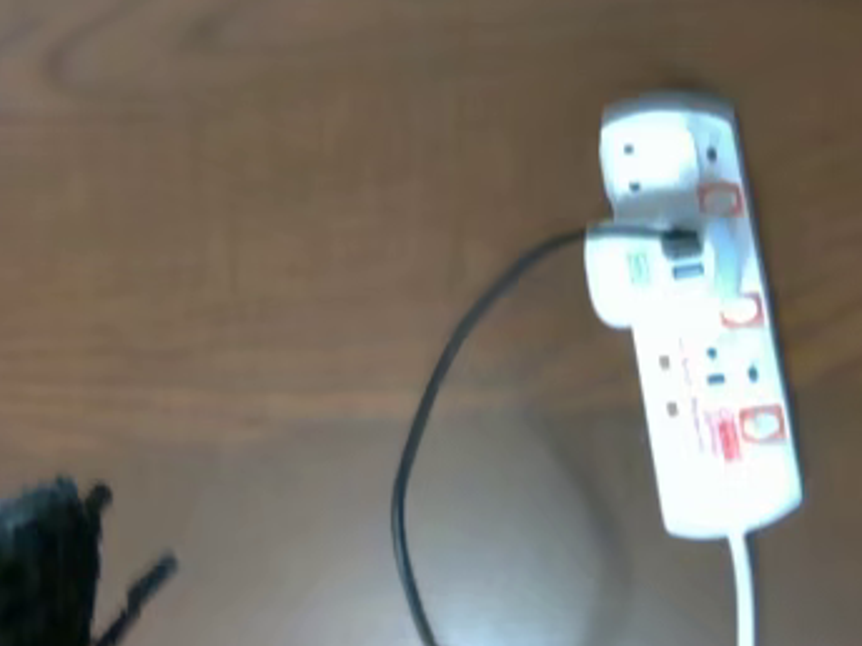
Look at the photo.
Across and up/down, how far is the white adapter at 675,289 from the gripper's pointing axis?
9.1 centimetres right; 10.9 centimetres down
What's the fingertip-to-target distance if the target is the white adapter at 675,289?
28.9 centimetres
